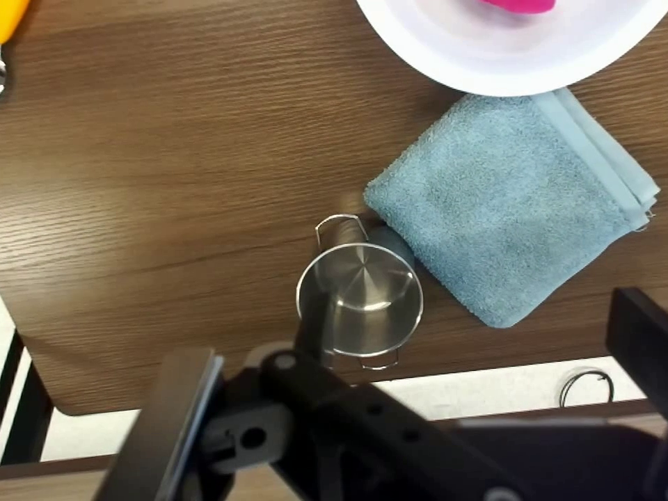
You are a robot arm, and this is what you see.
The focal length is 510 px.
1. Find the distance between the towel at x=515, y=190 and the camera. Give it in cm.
around 40.5 cm
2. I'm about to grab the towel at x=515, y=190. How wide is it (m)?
around 0.173 m
